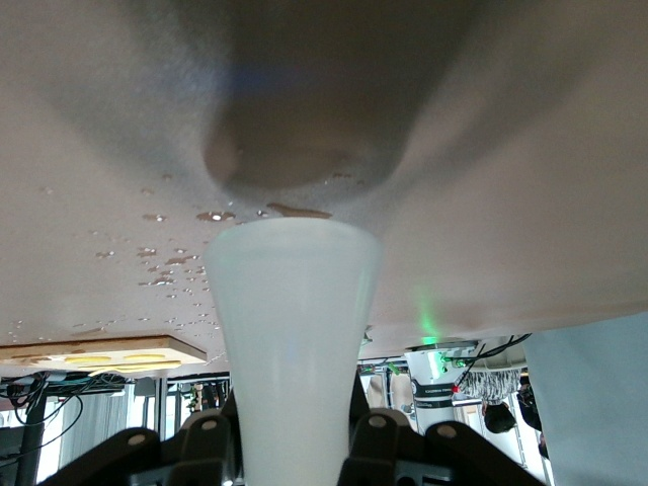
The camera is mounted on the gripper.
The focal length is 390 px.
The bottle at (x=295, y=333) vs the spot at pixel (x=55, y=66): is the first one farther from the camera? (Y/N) Y
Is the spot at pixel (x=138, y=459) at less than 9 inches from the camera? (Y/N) Y
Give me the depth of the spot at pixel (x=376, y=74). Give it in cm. about 10.2 centimetres
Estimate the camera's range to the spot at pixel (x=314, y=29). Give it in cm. about 8.7 centimetres
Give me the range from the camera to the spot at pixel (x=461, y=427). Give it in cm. about 11.2 centimetres
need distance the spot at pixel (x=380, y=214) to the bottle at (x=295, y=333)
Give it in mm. about 91 millimetres
